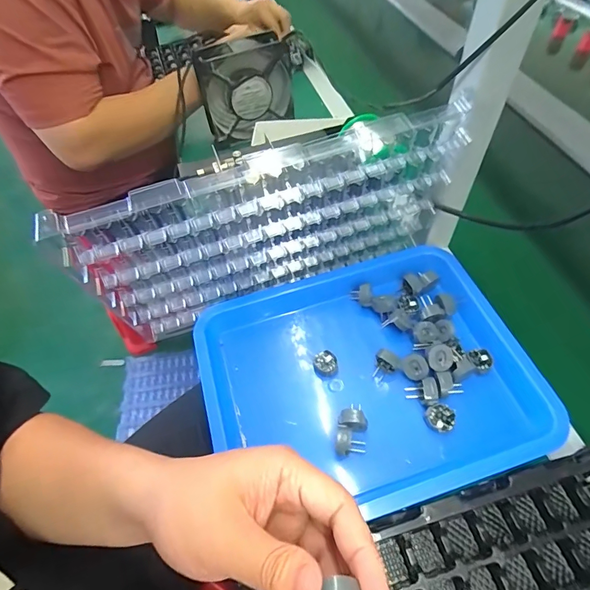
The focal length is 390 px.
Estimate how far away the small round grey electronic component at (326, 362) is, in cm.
44.1
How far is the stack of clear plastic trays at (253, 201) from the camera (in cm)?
39.4
